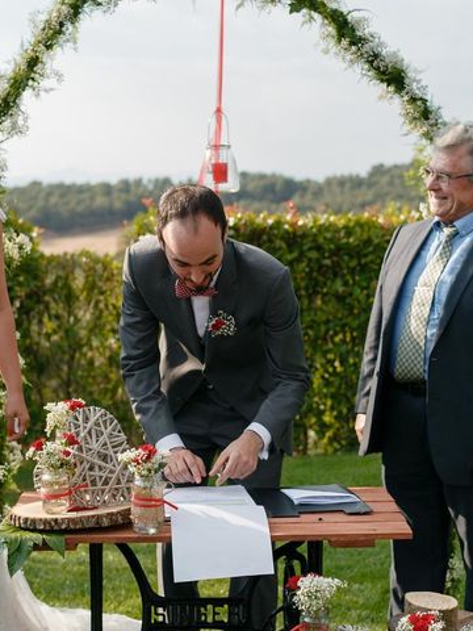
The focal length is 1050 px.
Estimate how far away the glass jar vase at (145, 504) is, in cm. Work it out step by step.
Opposite edges: (149, 474), (149, 534)
Actual span ≈ 18.8 cm
Apparent span = 534 - 474 = 60 px
Depth = focal length × actual span / apparent span = 1050 × 18.8 / 60 = 329.0 cm
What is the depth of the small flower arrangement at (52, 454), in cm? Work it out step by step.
Opposite edges: (26, 451), (75, 451)
Actual span ≈ 15.6 cm
Apparent span = 75 - 26 = 49 px
Depth = focal length × actual span / apparent span = 1050 × 15.6 / 49 = 334.3 cm
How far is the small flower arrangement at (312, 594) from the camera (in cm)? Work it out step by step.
Opposite edges: (286, 585), (345, 585)
Actual span ≈ 16.8 cm
Apparent span = 345 - 286 = 59 px
Depth = focal length × actual span / apparent span = 1050 × 16.8 / 59 = 299.0 cm
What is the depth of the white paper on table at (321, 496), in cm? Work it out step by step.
Opposite edges: (288, 497), (356, 497)
Actual span ≈ 24.0 cm
Apparent span = 356 - 288 = 68 px
Depth = focal length × actual span / apparent span = 1050 × 24.0 / 68 = 370.6 cm
